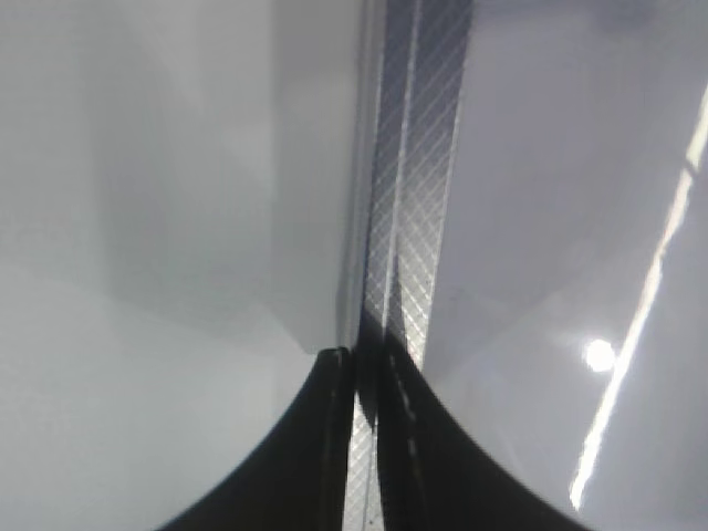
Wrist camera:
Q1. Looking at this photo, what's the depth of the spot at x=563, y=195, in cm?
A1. Roughly 12.9 centimetres.

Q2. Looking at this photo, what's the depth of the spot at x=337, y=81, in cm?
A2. Roughly 11.0 centimetres.

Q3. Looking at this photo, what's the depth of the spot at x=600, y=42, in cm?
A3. Roughly 11.3 centimetres.

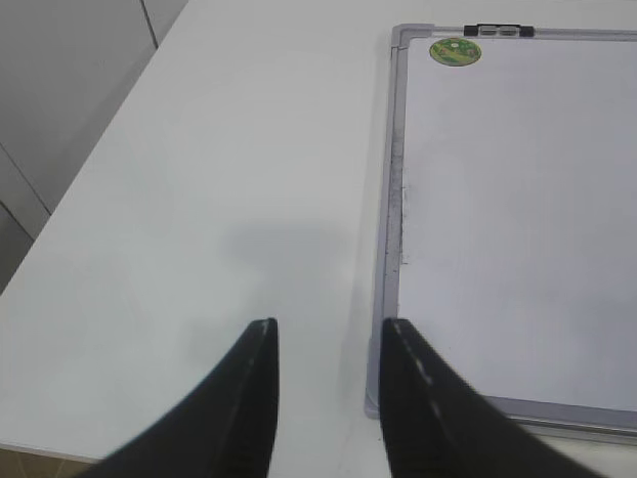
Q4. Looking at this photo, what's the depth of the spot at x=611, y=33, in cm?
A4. Roughly 55.5 centimetres.

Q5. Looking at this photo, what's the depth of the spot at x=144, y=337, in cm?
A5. Roughly 36.4 centimetres.

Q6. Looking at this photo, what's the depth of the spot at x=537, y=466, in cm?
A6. Roughly 6.5 centimetres.

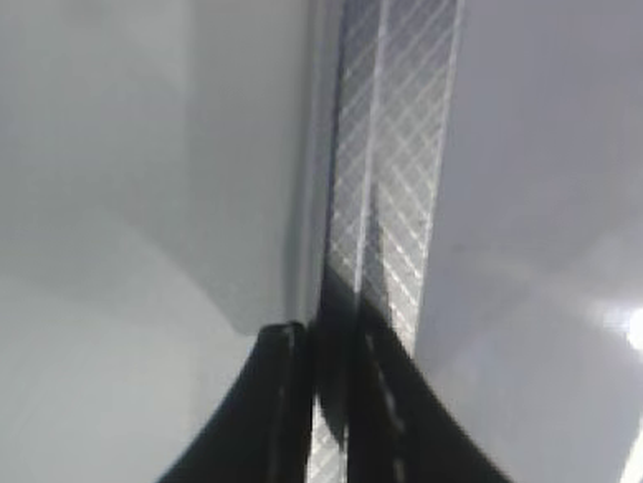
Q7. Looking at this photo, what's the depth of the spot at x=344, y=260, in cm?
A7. Roughly 13.5 centimetres.

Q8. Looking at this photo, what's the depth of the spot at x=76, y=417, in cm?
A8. Roughly 14.8 centimetres.

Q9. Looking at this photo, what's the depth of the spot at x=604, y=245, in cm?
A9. Roughly 14.8 centimetres.

